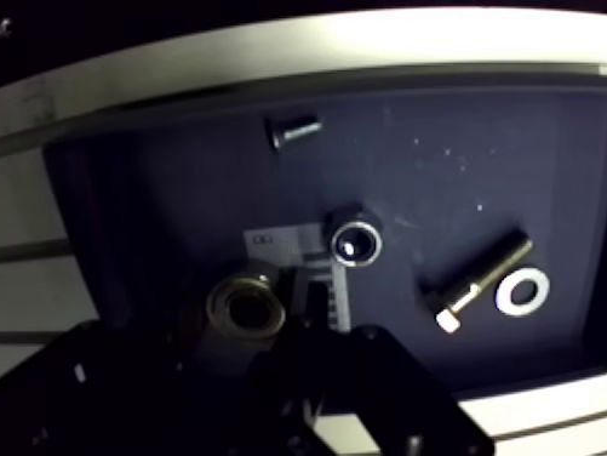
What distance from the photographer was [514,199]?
0.160m

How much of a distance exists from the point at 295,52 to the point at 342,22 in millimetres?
19

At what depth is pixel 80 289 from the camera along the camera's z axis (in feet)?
0.637

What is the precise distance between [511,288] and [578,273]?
34 millimetres

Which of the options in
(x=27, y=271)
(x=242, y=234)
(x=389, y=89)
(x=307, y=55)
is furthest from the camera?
(x=27, y=271)

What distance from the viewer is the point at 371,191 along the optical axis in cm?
16.1

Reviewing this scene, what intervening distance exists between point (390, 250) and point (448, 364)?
66 millimetres

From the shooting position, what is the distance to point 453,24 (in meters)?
0.139

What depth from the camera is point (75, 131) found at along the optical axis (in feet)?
0.455

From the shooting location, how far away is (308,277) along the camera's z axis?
6.75 inches

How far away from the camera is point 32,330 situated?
209 mm

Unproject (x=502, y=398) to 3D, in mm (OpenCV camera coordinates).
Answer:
(104, 90, 217)

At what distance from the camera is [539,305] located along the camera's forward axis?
7.10 inches

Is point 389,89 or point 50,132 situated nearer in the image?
point 389,89

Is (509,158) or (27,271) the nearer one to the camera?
(509,158)

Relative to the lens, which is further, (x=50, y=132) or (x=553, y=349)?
(x=553, y=349)

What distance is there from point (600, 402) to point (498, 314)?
11.9cm

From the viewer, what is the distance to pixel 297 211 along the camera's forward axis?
0.166m

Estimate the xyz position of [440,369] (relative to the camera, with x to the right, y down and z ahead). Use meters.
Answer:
(0.061, 0.063, 0.194)

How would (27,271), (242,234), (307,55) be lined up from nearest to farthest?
(307,55) → (242,234) → (27,271)

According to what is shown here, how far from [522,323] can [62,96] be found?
0.692 feet

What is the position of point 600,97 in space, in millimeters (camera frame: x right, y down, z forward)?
(108, -49, 140)
